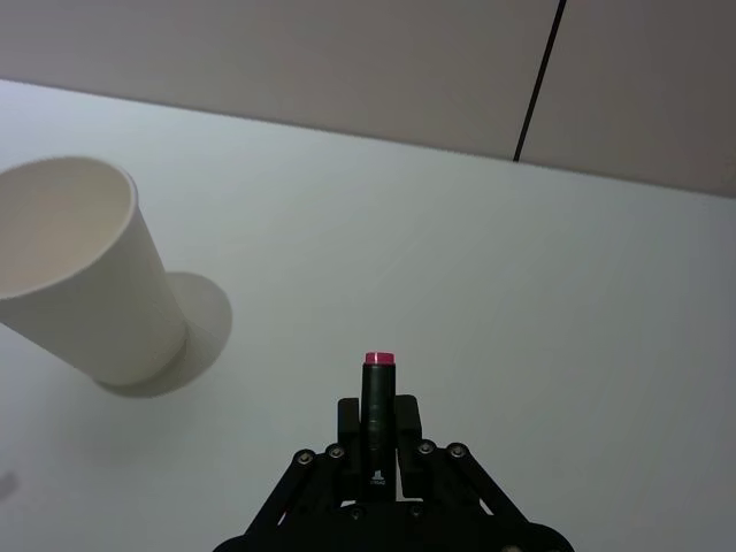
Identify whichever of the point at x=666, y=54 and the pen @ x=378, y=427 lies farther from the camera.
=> point at x=666, y=54
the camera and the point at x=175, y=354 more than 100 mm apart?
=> Yes
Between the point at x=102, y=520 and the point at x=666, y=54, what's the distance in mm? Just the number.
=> 431
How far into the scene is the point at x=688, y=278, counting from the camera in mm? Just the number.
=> 310
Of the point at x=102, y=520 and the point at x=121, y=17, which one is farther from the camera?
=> point at x=121, y=17
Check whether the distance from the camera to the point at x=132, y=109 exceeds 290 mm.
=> Yes
